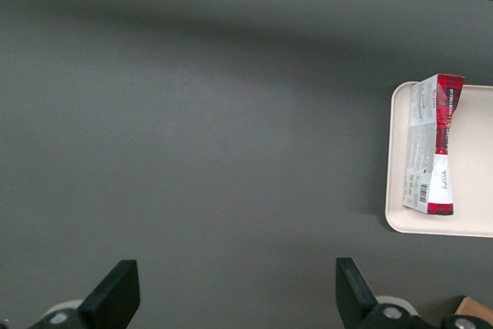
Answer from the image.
The lateral and vertical move bringing the gripper in line with the box at (x=432, y=145) is 27.7 centimeters to the right and 0.5 centimeters up.
Projected onto the approach axis, the distance from the fingertips to the box at (x=432, y=145) comes to 35.5 centimeters.
